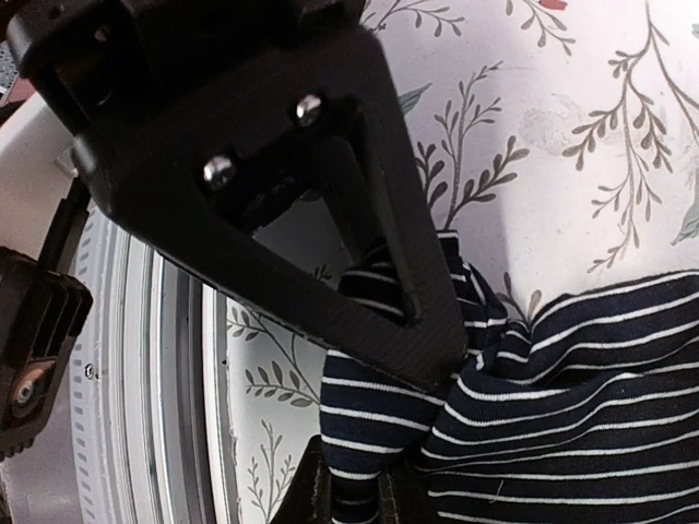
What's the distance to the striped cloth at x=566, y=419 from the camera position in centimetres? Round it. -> roughly 7 centimeters
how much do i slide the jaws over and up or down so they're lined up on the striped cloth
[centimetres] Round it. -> right: 5 centimeters, then up: 2 centimeters
